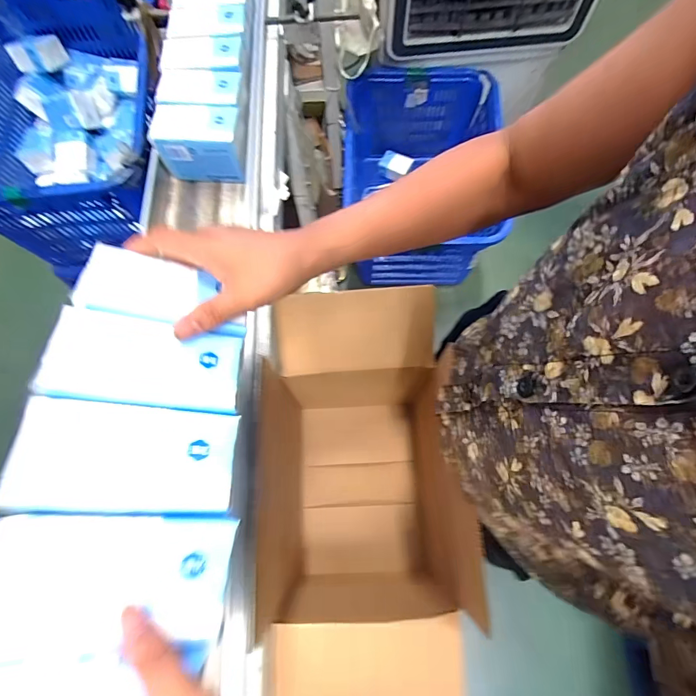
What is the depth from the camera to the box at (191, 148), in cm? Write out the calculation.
Edge pixels: (148, 138), (245, 138)
True span across the line of sight ≈ 14.6 cm
Span in the image = 245 − 148 = 97 px
Focal length ≈ 400 px
Distance from the camera = focal length × true span ÷ span in the image = 400 × 14.6 ÷ 97 = 60.2 cm
